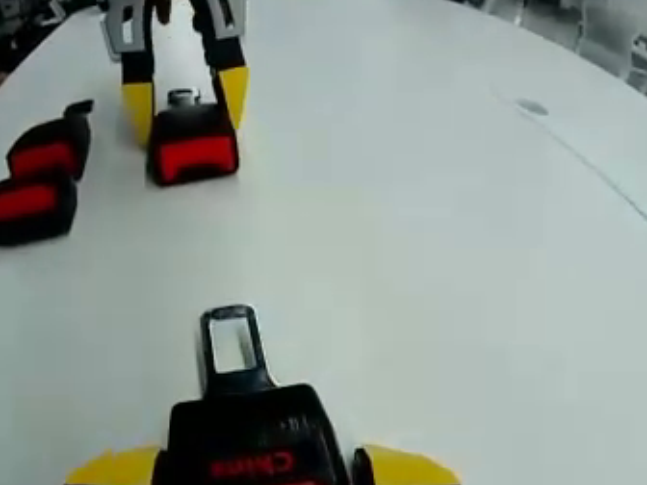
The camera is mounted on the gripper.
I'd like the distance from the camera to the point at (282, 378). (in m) 0.147 m from the camera.
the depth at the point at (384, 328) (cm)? I'd estimate 17.0 cm.
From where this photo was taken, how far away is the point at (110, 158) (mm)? Its depth is about 261 mm.
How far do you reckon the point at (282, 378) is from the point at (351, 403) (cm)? Just about 2.8 cm.
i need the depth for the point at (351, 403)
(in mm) 142 mm from the camera.
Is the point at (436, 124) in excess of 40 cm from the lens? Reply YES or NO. NO
